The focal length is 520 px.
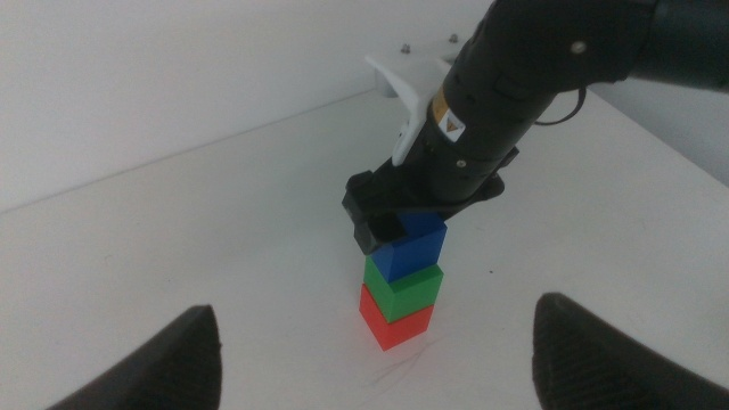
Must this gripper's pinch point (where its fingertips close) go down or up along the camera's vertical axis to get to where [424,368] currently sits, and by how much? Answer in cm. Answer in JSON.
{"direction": "down", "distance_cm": 12.7}

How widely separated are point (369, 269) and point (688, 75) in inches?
11.61

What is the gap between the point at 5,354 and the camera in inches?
19.39

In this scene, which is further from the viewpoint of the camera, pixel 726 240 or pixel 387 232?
pixel 726 240

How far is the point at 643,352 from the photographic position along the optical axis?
0.290 feet

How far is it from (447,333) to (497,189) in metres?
0.196

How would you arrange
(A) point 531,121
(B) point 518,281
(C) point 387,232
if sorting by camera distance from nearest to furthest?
(A) point 531,121
(C) point 387,232
(B) point 518,281

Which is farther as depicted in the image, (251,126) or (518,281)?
(251,126)

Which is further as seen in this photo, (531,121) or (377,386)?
(377,386)

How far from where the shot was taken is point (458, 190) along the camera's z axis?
1.120 ft

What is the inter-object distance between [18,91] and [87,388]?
558mm

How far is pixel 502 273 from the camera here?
0.579 meters

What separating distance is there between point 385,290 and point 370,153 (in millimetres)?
307

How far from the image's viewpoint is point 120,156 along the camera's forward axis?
640 mm

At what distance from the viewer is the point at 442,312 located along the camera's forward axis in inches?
21.43

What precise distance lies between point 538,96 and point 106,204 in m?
0.545

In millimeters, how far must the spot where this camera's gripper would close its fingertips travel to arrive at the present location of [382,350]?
409

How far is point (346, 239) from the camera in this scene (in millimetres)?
609

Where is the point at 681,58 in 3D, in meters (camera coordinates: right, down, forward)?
(0.138, -0.064, 0.225)

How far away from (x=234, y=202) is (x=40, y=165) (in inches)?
8.55

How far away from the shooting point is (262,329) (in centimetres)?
52.4

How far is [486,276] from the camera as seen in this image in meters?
0.578

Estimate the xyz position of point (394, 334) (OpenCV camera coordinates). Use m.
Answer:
(0.029, 0.122, 0.487)

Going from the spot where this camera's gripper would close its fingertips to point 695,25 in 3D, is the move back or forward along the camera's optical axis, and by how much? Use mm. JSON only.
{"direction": "forward", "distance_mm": 98}

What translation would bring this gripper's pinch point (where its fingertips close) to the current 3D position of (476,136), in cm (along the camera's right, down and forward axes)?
(5.9, -7.0, 17.1)

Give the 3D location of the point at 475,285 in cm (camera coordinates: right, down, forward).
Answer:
(12.3, 8.9, 56.9)

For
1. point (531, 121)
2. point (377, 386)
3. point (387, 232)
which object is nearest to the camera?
point (531, 121)
